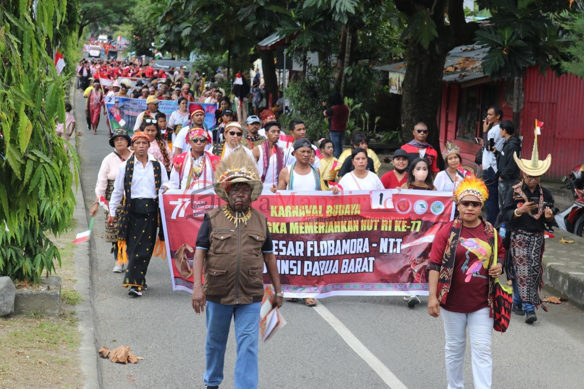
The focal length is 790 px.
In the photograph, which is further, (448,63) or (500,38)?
(448,63)

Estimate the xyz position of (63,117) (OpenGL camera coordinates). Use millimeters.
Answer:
(-1279, 428, -4391)

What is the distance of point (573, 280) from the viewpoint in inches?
364

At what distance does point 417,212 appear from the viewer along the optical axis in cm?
864

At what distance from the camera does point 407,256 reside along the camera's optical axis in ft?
28.1

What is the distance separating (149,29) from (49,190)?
50346mm

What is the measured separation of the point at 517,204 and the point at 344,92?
52.5ft

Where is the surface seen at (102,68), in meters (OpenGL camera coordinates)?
(-12.47, 8.31, -51.81)

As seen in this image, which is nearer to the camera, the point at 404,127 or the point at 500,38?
the point at 500,38

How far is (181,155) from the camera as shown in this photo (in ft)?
30.1

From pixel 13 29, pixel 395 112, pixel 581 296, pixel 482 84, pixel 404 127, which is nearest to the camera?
pixel 13 29

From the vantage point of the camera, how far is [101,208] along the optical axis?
13.9m

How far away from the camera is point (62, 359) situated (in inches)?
240

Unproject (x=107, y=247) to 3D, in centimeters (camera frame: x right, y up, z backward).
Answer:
(-263, -76, -1123)

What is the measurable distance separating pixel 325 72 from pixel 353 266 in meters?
16.5

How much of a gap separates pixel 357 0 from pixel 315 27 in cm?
192

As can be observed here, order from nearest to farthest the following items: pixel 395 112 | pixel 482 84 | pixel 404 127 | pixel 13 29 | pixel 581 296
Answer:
1. pixel 13 29
2. pixel 581 296
3. pixel 404 127
4. pixel 482 84
5. pixel 395 112

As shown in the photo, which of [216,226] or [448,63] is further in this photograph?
[448,63]

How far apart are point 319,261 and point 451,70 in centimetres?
1315

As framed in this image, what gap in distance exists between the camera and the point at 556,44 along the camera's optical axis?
39.9ft

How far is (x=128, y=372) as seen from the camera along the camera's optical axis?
6293mm

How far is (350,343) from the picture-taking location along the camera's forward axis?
7168 millimetres

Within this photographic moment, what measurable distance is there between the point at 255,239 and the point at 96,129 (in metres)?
24.0
